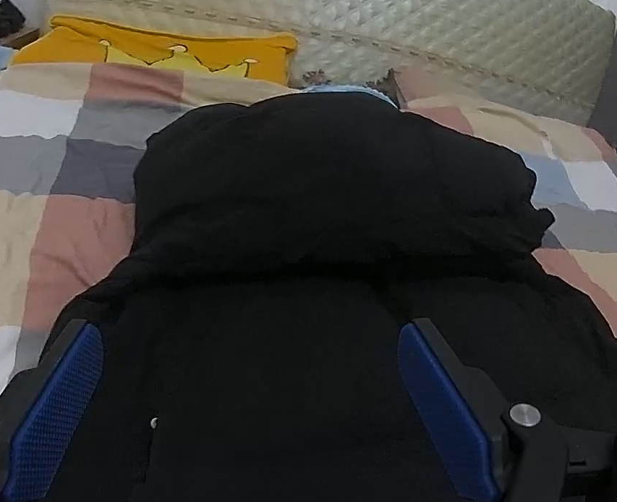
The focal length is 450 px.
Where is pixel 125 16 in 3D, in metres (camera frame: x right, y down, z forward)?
(-0.461, -0.598, 0.957)

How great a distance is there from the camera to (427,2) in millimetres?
1042

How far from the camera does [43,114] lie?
2.044ft

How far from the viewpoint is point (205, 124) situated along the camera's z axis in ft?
1.345

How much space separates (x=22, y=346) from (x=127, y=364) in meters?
0.095

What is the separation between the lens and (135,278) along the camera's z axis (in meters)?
0.341

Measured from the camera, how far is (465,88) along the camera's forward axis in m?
1.126

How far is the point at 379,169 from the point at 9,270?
363 mm

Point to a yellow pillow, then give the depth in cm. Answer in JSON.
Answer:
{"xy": [156, 52], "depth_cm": 83.1}

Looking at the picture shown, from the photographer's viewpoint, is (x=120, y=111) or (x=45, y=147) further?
(x=120, y=111)

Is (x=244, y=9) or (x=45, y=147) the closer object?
(x=45, y=147)

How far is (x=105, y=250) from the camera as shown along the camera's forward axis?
0.429m

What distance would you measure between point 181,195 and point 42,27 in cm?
101.8

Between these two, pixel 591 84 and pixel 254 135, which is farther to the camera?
pixel 591 84

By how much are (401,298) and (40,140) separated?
0.552 metres

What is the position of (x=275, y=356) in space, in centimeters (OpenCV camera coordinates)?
(-2.3, 7.9, 32.4)

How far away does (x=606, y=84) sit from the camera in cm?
124.0

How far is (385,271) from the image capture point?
42.9 centimetres

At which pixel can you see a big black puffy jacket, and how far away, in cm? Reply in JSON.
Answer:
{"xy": [330, 276], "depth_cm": 41.6}
